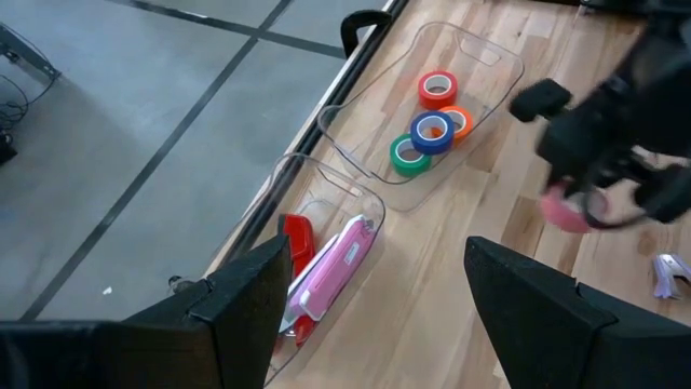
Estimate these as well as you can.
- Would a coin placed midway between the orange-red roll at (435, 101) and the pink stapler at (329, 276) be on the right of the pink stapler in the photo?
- Yes
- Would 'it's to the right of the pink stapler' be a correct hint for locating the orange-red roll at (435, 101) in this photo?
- Yes
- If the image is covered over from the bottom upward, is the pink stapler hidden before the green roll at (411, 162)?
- Yes
